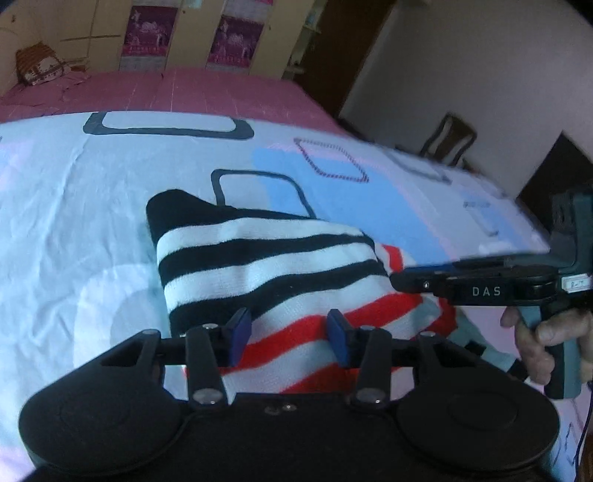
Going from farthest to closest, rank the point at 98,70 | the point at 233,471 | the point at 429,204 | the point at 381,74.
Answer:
the point at 381,74 → the point at 98,70 → the point at 429,204 → the point at 233,471

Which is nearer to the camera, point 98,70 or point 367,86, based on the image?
point 98,70

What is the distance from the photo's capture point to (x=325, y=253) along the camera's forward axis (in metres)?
0.20

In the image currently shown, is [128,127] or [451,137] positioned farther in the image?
[451,137]

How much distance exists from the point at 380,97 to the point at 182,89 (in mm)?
2610

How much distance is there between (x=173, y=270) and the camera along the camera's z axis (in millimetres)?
151

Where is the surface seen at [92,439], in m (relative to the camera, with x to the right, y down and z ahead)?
(-0.042, 0.039, 0.037)

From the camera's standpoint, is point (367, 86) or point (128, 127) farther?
point (367, 86)

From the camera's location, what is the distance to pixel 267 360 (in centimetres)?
13.2

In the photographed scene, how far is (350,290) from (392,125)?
3.19 metres

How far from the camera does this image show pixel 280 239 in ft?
0.64

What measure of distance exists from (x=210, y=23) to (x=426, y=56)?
2233 mm

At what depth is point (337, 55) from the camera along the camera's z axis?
2.65 meters

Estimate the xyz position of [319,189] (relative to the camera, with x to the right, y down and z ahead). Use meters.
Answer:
(0.036, -0.082, 0.346)

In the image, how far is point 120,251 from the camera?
7.11 inches

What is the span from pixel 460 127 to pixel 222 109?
7.265 feet

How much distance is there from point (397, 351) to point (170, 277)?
0.12m

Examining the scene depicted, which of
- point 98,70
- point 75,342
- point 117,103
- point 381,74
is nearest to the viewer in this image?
point 75,342

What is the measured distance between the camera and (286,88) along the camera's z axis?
166.1 centimetres

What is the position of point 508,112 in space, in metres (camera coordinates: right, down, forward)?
(1.886, -1.221, 1.607)

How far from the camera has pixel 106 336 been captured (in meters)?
0.14

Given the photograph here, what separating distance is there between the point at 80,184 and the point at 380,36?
12.512 feet

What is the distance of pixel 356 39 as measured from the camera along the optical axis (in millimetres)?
2530
